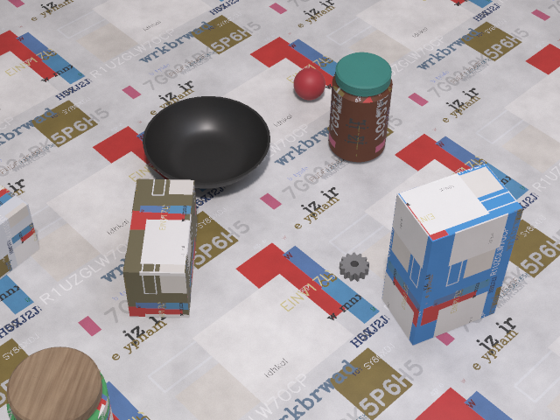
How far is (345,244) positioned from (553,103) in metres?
0.358

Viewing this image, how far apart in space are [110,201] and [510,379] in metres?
0.480

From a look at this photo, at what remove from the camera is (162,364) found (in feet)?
3.373

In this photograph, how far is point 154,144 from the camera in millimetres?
1205

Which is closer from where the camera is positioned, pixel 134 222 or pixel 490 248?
pixel 490 248

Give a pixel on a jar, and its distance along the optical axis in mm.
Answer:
(360,107), 1150 mm

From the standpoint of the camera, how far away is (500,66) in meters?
1.344

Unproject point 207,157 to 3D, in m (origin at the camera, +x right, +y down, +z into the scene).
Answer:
(-0.085, -0.062, 1.219)

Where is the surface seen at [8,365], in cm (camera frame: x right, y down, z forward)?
(-26.9, 15.4, 102.5)

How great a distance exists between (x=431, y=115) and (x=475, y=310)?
316 millimetres

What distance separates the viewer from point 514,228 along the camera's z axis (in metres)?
0.974

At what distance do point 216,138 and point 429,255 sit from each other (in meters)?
0.387

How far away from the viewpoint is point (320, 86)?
4.170ft

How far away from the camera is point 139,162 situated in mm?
1217

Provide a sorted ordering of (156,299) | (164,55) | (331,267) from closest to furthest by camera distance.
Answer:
(156,299) < (331,267) < (164,55)

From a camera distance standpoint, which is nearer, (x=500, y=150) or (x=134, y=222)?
(x=134, y=222)

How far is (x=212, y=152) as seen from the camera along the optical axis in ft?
4.015

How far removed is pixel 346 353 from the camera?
1.040 m
